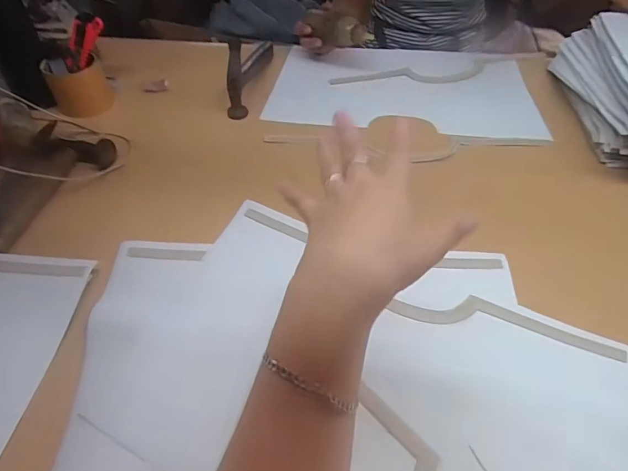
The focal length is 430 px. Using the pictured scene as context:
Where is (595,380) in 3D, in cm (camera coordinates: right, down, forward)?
(25.8, 13.2, 39.2)

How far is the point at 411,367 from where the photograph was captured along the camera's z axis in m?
0.420

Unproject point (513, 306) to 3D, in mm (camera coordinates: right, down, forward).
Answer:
(212, 75, 455)

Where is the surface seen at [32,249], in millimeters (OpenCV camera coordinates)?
(-337, 17, 509)

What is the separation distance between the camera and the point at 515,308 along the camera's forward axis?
0.452 m

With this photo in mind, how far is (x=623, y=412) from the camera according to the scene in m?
0.363

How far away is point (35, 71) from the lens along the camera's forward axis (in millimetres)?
643

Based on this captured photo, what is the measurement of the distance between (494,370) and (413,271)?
0.751 feet

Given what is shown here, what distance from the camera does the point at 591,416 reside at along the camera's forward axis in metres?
0.367

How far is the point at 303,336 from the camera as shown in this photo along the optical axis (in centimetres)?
22.5

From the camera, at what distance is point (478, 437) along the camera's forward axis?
1.228 feet

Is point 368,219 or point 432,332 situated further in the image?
point 432,332

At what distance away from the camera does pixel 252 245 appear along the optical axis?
0.506m

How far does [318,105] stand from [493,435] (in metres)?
0.544

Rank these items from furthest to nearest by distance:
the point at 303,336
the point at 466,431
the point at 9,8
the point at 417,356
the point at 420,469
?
the point at 9,8, the point at 417,356, the point at 466,431, the point at 420,469, the point at 303,336

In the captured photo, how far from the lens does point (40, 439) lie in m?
0.368

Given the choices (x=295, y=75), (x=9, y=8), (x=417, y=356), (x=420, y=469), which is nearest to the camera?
(x=420, y=469)

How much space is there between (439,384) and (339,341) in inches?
9.16

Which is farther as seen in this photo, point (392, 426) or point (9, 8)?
point (9, 8)

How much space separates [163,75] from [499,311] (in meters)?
0.640

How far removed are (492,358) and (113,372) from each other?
0.354 metres

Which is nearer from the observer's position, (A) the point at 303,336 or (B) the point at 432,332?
(A) the point at 303,336

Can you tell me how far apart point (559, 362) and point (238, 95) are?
541 mm
